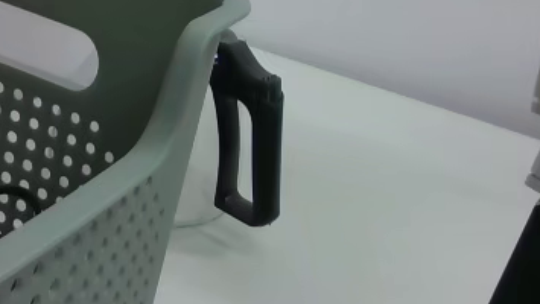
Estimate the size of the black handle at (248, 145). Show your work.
Real size ≈ 11.0 cm
Endpoints: (245, 42), (252, 224)
Apparent size = √((252 − 245)² + (224 − 42)²) = 182 px
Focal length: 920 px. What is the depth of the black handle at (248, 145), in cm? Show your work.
Distance = focal length × real size / apparent size = 920 × 11.0 / 182 = 55.6 cm
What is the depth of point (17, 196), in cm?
42.3
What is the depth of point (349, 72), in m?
0.96
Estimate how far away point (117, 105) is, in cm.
38.5
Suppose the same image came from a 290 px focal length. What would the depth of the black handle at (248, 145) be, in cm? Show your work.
Distance = focal length × real size / apparent size = 290 × 11.0 / 182 = 17.5 cm
